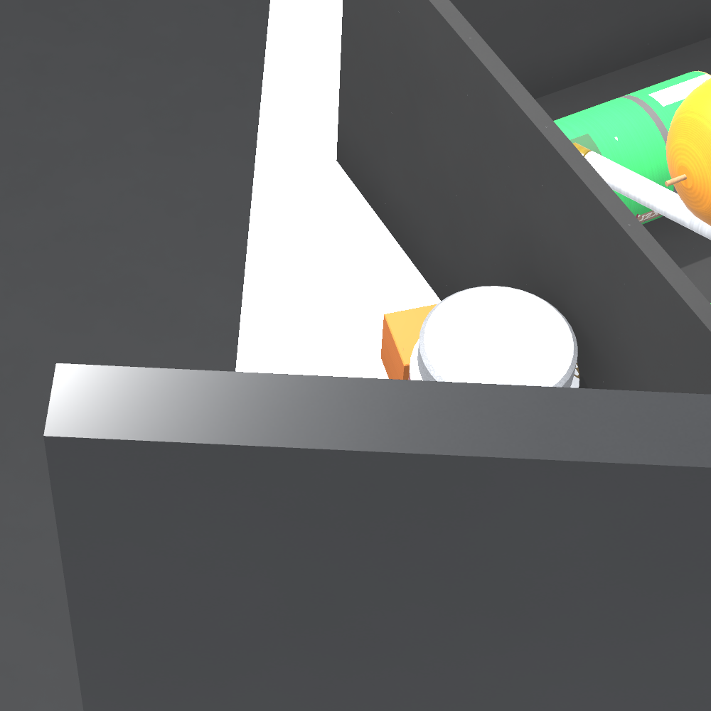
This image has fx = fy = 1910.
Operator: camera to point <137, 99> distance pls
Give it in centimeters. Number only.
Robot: 226.5
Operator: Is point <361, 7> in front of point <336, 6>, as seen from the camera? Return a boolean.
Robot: true
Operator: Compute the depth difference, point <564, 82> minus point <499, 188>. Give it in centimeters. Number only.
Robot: 20.7
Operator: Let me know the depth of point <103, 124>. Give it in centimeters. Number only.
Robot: 223.4
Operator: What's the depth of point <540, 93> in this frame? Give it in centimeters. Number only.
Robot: 107.1
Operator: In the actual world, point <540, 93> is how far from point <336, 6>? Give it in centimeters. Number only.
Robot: 13.8
